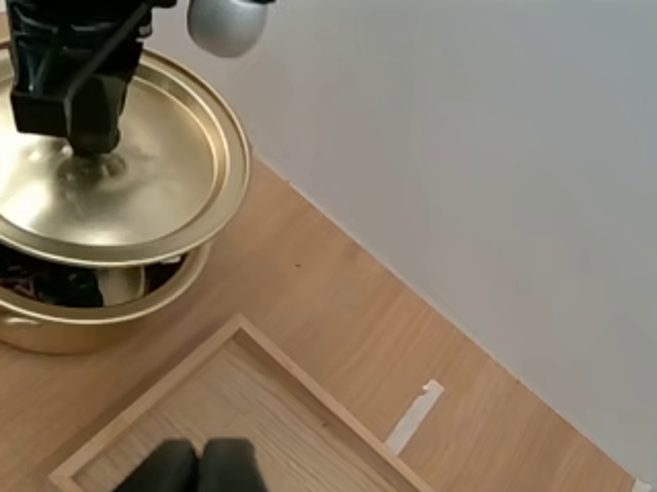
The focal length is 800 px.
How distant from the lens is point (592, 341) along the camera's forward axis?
0.555 m

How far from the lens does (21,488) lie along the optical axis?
405 millimetres

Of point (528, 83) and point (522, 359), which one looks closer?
point (528, 83)

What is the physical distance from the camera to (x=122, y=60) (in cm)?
35.1

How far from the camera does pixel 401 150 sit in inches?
22.19

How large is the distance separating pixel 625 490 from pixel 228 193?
0.368 meters

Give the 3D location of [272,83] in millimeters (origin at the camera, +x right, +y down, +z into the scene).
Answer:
(-43, -122, 595)

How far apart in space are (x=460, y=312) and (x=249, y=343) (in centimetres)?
18.2

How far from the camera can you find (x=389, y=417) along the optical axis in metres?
0.533

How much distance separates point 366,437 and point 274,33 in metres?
0.290

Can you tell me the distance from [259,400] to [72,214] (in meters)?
0.170

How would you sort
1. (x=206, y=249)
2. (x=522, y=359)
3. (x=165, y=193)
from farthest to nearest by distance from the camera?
(x=522, y=359) > (x=206, y=249) > (x=165, y=193)

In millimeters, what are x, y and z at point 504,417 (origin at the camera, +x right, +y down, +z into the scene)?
(125, 123, 576)

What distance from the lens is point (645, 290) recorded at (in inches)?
20.36

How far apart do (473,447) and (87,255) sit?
0.304 meters

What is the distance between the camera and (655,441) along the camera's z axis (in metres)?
0.568

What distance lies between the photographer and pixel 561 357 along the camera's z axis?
0.575m

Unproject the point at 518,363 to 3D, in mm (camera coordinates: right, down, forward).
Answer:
(141, 88, 600)

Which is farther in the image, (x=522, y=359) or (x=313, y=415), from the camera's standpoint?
(x=522, y=359)

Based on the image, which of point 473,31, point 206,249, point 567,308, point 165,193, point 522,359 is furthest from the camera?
point 522,359

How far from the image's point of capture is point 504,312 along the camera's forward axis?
584 millimetres

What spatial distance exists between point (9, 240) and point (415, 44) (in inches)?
11.31

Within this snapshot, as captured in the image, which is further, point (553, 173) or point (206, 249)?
point (553, 173)
